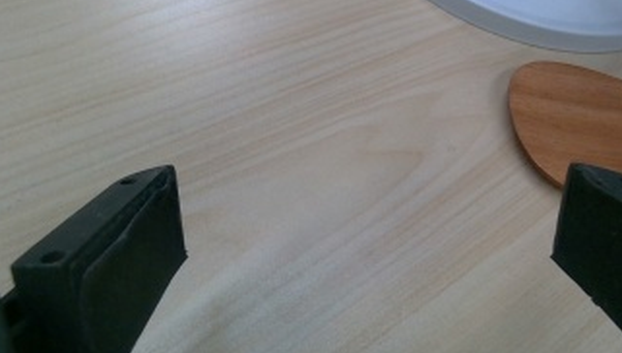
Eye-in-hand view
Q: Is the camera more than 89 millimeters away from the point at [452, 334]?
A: yes
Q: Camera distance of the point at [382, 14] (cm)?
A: 21.8 centimeters
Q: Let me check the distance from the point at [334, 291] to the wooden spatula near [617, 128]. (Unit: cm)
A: 15.0 centimeters
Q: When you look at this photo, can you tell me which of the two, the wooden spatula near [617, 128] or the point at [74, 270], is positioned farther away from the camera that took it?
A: the wooden spatula near [617, 128]
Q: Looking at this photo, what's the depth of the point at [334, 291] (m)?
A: 0.143 meters
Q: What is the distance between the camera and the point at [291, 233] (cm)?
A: 15.2 centimeters
